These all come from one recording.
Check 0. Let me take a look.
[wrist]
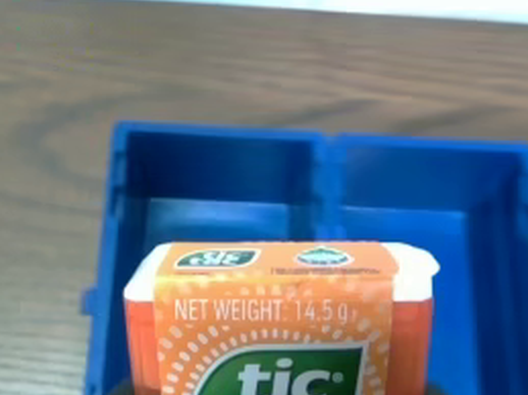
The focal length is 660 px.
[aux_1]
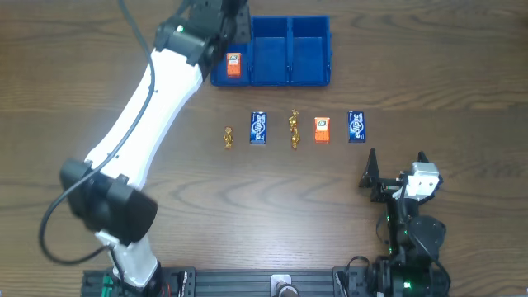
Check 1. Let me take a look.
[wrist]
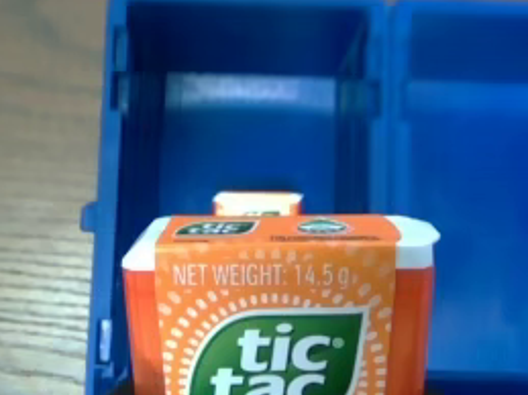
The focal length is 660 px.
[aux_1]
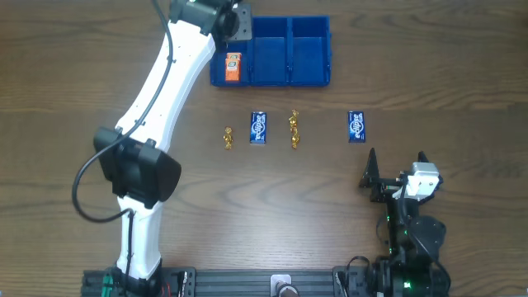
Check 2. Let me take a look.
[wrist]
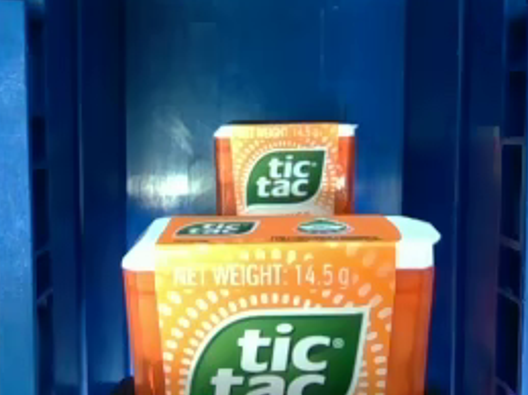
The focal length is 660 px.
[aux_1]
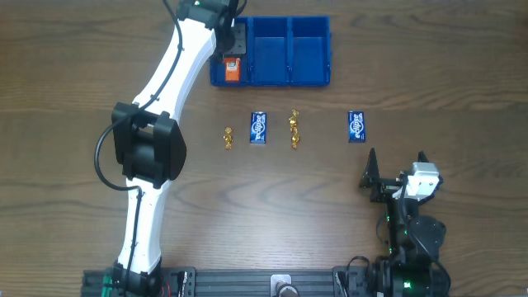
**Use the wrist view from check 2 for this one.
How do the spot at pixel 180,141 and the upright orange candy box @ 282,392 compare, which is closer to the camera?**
The upright orange candy box @ 282,392.

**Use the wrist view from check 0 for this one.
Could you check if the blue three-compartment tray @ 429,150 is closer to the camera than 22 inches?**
Yep.

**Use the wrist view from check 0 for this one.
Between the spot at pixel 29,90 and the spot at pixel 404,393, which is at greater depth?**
The spot at pixel 29,90.

